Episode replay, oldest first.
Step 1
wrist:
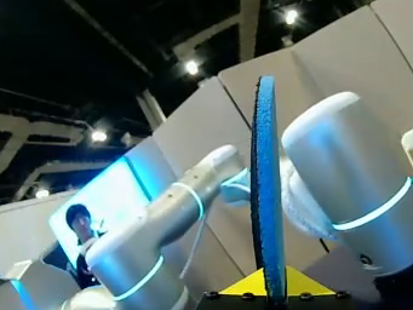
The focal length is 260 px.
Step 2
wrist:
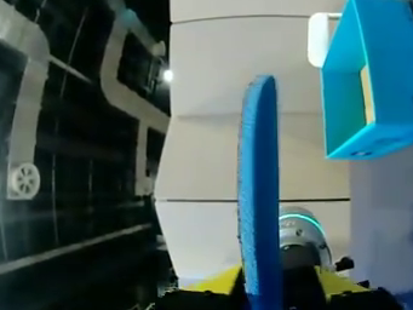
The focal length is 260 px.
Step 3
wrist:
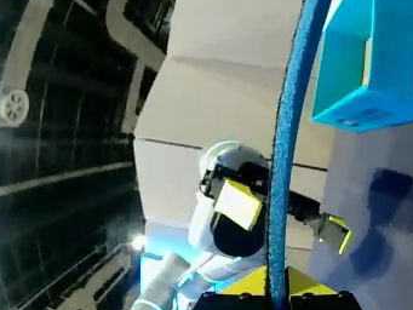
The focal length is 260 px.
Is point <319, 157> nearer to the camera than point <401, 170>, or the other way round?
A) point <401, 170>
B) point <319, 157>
A
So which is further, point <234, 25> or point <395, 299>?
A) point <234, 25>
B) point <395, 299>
A
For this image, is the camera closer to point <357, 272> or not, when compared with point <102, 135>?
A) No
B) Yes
B
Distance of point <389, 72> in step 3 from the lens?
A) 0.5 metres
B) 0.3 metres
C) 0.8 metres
B
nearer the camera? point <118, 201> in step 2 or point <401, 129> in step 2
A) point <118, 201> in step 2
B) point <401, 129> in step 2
B
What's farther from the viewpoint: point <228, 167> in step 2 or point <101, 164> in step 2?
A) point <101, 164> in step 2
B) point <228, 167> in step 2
A
